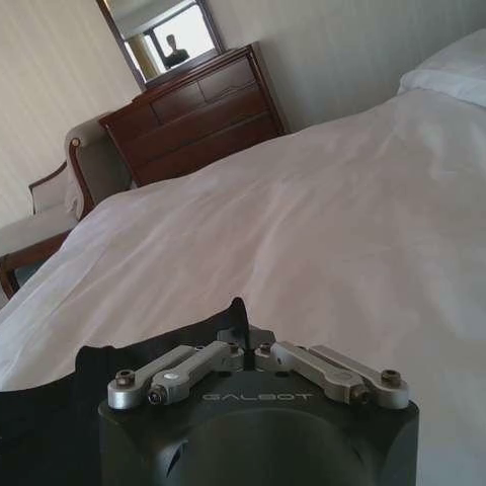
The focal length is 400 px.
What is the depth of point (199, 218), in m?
0.80
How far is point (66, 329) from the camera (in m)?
0.62
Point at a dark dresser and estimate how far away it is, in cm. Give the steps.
Location: (214, 111)
Edges: (119, 150), (268, 87)
Apparent size = √((268 − 119)² + (150 − 87)²) = 162 px
Physical size ≈ 112.8 cm
Depth = focal length × physical size ÷ apparent size = 400 × 112.8 ÷ 162 = 278.5 cm
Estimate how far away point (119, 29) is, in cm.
284.8
